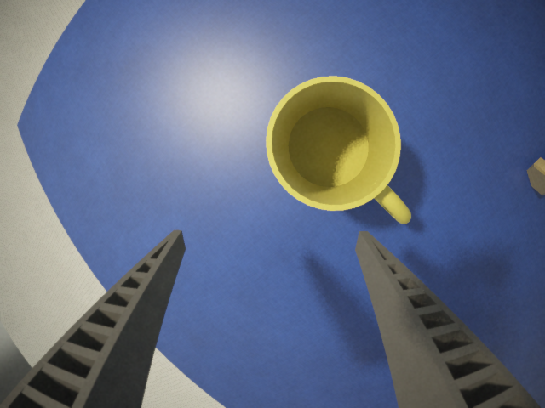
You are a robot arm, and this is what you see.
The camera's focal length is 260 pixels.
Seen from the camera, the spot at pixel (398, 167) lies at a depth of 7.7 in.
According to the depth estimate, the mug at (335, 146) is 7.8 in from the camera.
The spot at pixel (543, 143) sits 6.1 in from the camera.
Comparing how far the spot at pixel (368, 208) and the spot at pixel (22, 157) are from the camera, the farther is the spot at pixel (22, 157).
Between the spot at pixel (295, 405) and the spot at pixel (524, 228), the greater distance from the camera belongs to the spot at pixel (295, 405).
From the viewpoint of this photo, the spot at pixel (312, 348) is 9.5 in away.
